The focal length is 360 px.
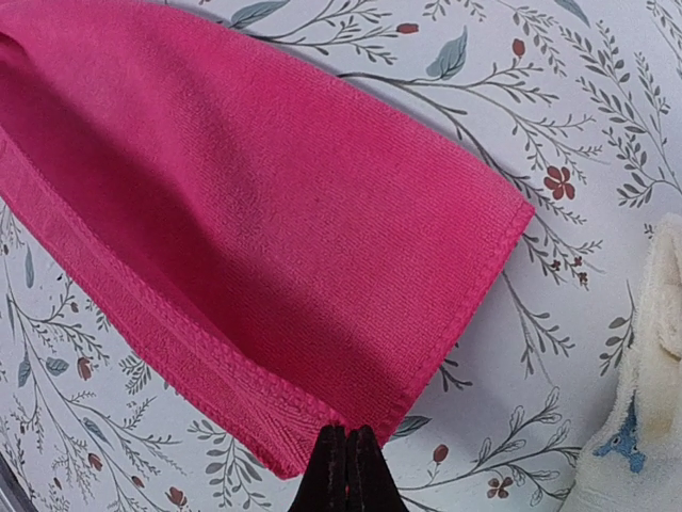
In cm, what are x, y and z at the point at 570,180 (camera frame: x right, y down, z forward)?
(9.1, -2.9, 12.5)

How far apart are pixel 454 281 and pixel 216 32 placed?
6.03 inches

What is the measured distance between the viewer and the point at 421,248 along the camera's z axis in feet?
0.419

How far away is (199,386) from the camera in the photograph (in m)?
0.136

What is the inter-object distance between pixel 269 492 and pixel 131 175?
0.157m

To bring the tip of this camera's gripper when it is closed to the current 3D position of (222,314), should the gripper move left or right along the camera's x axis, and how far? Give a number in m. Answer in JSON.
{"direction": "left", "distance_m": 0.049}

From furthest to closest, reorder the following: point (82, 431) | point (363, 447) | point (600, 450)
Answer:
point (82, 431)
point (600, 450)
point (363, 447)

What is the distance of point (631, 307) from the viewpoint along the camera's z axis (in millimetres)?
117

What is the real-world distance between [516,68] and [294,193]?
0.356 ft

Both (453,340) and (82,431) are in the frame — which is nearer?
(453,340)

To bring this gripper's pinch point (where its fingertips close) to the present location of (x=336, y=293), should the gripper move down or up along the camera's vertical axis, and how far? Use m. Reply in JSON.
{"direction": "up", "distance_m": 0.038}

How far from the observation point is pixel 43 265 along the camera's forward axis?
15.9 centimetres

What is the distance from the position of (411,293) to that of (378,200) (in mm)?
36

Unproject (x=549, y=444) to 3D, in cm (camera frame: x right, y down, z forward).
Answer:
(8.5, 7.8, 11.9)

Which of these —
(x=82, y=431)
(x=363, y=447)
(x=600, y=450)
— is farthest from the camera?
(x=82, y=431)

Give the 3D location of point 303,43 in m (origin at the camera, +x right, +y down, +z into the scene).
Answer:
(-0.018, -0.094, 0.144)

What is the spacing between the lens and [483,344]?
126 millimetres

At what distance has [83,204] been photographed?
14.7 centimetres

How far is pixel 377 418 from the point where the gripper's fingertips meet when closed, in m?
0.033

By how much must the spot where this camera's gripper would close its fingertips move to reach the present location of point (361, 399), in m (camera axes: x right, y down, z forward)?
(0.006, 0.001, 0.032)

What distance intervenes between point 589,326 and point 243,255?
0.141m

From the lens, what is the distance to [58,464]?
0.152 m

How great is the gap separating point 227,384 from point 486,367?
0.101m

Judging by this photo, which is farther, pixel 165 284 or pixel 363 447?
pixel 165 284

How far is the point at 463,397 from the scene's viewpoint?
0.126m

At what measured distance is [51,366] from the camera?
15.5cm

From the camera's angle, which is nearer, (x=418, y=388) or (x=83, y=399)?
(x=418, y=388)
